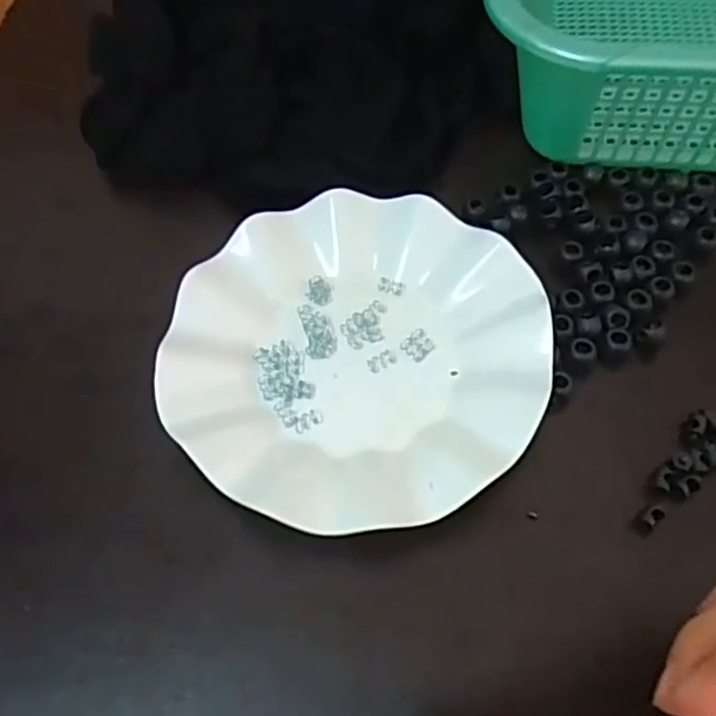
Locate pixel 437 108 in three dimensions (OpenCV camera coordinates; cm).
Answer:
(4.7, -14.9, 40.6)

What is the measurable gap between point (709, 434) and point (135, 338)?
0.287 m

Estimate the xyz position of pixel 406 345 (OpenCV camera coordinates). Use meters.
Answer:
(0.025, -0.006, 0.347)

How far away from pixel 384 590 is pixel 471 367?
0.114m

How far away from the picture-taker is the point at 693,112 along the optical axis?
1.131ft

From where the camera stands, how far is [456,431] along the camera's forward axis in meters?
0.319

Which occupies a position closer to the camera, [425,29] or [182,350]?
[182,350]

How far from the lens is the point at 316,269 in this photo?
0.368 m

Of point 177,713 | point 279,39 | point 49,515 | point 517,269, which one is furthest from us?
point 279,39

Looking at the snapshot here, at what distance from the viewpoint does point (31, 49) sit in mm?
490

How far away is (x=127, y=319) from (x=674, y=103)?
30.5cm

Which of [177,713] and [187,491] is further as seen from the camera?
[187,491]

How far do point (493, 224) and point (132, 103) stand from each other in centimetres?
23.2

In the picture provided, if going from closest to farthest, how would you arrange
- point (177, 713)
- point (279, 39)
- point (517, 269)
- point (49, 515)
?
point (177, 713), point (49, 515), point (517, 269), point (279, 39)

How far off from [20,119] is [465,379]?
355 mm

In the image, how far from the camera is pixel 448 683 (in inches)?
11.64

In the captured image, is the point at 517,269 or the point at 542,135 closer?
the point at 517,269

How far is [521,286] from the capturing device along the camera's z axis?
0.341 m

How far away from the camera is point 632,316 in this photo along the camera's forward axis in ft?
1.124

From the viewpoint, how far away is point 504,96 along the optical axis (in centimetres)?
41.3

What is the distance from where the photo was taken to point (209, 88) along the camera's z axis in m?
0.403

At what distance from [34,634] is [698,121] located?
404mm

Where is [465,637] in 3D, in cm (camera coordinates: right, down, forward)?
(4.8, 12.5, 30.2)
